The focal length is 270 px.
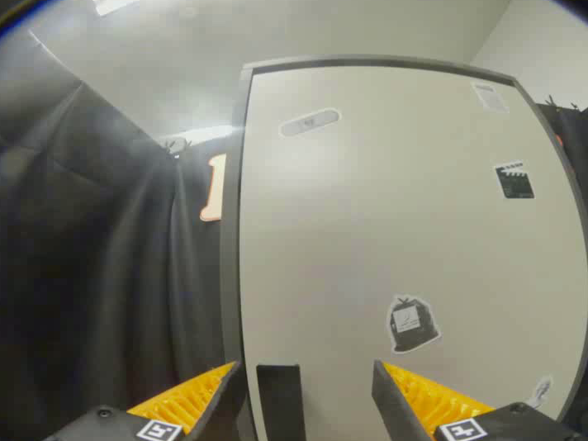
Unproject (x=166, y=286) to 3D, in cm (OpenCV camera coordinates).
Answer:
(-19.5, 10.6, 36.6)

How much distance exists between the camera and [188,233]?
40.7 cm

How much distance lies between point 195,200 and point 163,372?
31.3cm

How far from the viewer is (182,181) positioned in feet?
1.513

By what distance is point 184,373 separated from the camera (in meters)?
0.311

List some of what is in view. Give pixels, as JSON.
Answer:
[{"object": "dark upright handle", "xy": [284, 431]}, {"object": "shoe cabinet door", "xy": [410, 221]}, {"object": "clapperboard", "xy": [514, 180]}]

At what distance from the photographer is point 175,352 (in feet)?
1.069

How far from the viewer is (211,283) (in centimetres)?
37.1

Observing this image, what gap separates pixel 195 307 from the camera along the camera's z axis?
14.04 inches

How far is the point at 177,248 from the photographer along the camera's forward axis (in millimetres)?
397

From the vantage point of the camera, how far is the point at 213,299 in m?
0.361

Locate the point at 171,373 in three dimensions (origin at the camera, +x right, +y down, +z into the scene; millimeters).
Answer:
(-186, 243, 302)
